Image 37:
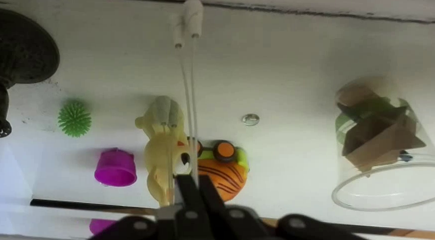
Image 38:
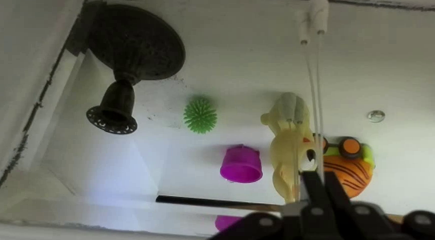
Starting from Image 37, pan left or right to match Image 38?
Left

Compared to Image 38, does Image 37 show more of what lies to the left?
No

